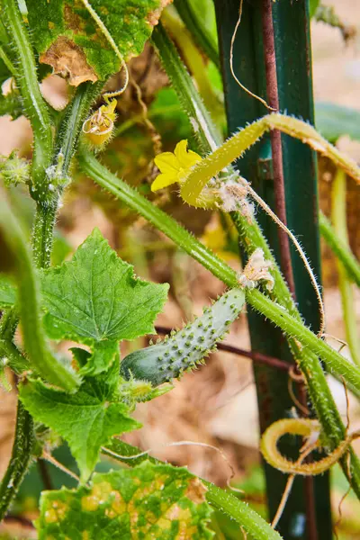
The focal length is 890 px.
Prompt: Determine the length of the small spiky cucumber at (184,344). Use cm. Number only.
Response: 5.5

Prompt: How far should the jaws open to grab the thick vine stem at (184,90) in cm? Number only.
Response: 0.8

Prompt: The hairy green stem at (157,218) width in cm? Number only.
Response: 0.7

